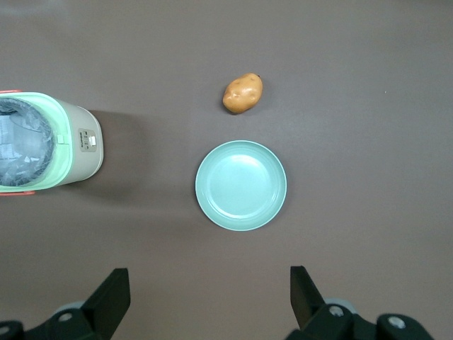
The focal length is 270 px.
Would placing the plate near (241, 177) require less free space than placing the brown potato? no
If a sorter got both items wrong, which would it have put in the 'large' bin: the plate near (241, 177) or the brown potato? the brown potato
